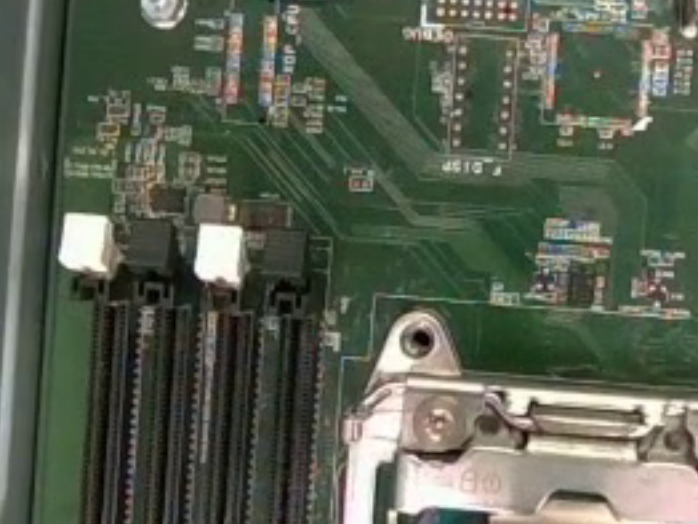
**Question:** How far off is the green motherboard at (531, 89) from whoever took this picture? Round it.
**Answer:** Somewhere near 17cm.

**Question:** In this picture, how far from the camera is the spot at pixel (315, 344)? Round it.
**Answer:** The depth is 18cm.

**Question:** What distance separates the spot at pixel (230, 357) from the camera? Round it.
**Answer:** Depth: 18cm.

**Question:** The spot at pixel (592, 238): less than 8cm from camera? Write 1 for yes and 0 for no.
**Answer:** 0

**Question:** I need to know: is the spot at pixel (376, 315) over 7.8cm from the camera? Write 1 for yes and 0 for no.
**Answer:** 1

